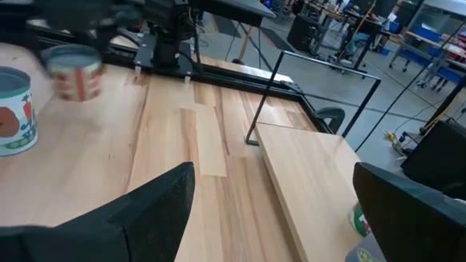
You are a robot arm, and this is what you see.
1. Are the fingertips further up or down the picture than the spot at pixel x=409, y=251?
The fingertips are further up in the picture.
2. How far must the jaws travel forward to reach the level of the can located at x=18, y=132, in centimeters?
Around 18.8cm forward.
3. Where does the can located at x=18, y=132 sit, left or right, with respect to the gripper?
The can located at x=18, y=132? left.
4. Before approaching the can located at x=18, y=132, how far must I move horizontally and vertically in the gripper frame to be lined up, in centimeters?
You'd move 29.1cm left and 5.8cm down.
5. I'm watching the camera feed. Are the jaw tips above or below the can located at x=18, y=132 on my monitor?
The jaw tips appear below the can located at x=18, y=132 in the picture.
